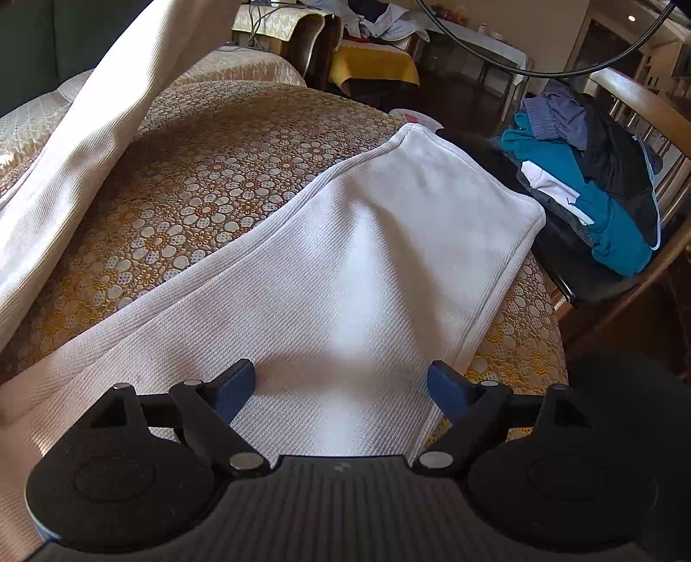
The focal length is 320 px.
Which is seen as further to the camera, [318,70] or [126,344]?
[318,70]

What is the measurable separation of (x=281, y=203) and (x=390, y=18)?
1659mm

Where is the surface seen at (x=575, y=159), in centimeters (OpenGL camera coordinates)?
(33.5, 18.5, -34.6)

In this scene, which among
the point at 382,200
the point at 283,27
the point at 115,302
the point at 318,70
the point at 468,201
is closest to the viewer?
the point at 115,302

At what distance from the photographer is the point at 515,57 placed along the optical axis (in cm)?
192.6

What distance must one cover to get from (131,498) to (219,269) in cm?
15.5

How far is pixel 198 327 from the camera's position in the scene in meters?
0.156

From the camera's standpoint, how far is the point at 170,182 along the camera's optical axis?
9.59 inches

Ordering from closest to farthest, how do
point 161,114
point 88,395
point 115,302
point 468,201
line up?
point 88,395 < point 115,302 < point 468,201 < point 161,114

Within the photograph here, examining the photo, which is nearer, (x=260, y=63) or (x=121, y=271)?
(x=121, y=271)

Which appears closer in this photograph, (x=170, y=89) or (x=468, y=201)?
(x=468, y=201)

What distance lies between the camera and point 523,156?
401 mm

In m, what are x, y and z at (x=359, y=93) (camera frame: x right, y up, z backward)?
(0.081, 0.855, -1.236)

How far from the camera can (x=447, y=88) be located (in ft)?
8.873

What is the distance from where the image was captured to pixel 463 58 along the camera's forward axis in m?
2.921

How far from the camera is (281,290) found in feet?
0.600

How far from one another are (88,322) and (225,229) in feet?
0.382

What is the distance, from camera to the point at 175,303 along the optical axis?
0.161 m

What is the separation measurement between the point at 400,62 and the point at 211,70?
1035mm

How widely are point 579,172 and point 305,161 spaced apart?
14.83 inches

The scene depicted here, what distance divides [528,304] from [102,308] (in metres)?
0.307

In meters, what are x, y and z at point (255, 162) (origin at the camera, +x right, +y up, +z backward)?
(-0.080, 0.118, -0.281)

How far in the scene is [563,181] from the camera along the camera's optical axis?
360 mm
